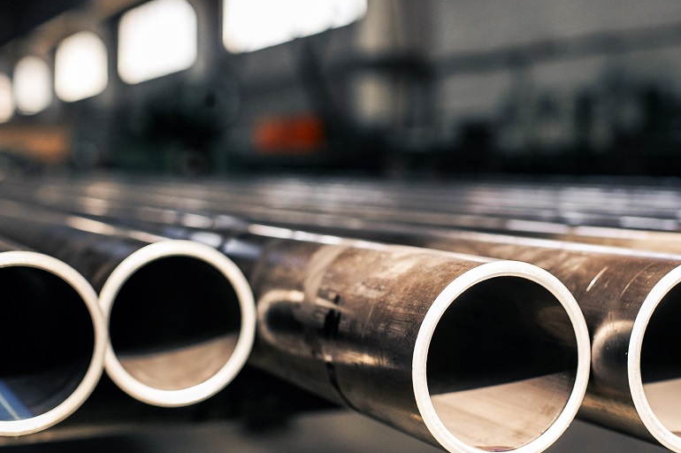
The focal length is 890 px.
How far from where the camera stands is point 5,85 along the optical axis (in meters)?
24.9

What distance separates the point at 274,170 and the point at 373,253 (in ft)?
24.4

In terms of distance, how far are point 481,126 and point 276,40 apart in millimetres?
4923

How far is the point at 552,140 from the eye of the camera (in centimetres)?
787

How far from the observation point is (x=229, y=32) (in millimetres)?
13012

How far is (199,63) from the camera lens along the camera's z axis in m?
13.4

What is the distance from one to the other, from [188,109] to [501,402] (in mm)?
5079

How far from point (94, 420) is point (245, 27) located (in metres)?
12.2

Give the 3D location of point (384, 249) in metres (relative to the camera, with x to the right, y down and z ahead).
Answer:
(0.04, 0.02, 0.85)

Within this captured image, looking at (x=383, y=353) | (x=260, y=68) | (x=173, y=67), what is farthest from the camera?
(x=173, y=67)

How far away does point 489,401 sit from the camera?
758 millimetres

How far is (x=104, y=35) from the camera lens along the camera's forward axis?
55.1ft

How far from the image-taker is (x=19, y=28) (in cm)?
1948

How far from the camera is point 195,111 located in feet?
18.5

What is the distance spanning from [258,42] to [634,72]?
21.1ft

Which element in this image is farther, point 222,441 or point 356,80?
point 356,80

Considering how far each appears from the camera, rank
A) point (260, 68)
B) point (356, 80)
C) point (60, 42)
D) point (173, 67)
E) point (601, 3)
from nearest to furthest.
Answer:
point (601, 3) → point (356, 80) → point (260, 68) → point (173, 67) → point (60, 42)

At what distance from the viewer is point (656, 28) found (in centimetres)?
705

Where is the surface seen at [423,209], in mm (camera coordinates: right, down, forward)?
(179, -37, 1922)

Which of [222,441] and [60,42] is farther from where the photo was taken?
[60,42]

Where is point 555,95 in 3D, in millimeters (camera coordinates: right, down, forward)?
(1983, -1209, 8072)

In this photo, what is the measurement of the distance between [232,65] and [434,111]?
4.50 m

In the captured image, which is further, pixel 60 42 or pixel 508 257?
pixel 60 42
